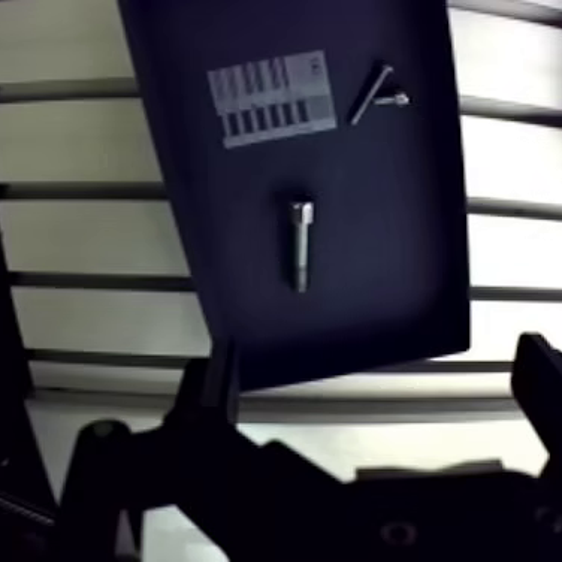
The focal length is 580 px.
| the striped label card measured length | 2 inches |
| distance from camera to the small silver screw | 9 inches |
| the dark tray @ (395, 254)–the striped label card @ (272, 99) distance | 4 inches |
